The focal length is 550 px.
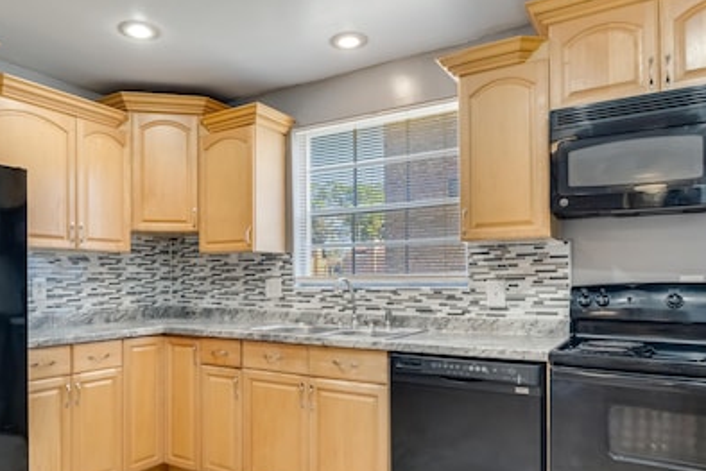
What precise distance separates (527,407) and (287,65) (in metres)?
2.20

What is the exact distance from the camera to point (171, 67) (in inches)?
122

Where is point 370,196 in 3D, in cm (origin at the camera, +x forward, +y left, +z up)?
(332, -9, 23)

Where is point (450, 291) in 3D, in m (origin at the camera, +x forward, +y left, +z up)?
(2.93, -0.50, -0.30)

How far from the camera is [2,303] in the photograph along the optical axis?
6.91 ft

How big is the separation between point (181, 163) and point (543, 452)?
101 inches

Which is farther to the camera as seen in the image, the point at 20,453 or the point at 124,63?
the point at 124,63

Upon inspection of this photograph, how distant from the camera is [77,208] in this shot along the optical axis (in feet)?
9.58

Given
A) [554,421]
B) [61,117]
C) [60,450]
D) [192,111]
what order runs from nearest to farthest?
[554,421] < [60,450] < [61,117] < [192,111]

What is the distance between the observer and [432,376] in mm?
2284

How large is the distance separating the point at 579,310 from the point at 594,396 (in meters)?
0.57

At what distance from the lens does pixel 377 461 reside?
2.40 meters

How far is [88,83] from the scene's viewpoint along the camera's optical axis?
10.9 feet

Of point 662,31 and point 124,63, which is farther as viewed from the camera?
point 124,63

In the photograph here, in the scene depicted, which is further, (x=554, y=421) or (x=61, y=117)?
(x=61, y=117)

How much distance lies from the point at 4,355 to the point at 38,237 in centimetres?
80

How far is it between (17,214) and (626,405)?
2.45m

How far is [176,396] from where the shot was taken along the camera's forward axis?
3002mm

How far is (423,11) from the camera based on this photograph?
260cm

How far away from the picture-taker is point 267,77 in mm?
3359

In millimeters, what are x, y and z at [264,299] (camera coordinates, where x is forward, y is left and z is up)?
(3516, 589, -425)

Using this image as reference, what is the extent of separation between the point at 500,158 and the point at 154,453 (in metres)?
2.41

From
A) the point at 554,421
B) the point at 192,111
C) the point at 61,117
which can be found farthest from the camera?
the point at 192,111
